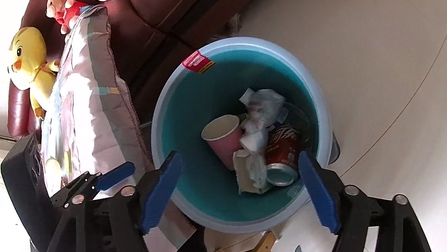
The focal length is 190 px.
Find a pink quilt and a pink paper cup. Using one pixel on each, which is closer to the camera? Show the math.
Pink quilt: at (86, 97), depth ≈ 25.2 cm
Pink paper cup: at (223, 140), depth ≈ 30.3 cm
Comparison: 25.2 < 30.3
Answer: pink quilt
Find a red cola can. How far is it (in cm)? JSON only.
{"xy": [282, 155], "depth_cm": 26.8}
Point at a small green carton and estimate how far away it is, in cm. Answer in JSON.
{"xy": [248, 171], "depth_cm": 27.3}
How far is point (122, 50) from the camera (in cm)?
44.9
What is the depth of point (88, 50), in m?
0.295
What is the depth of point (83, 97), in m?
0.266
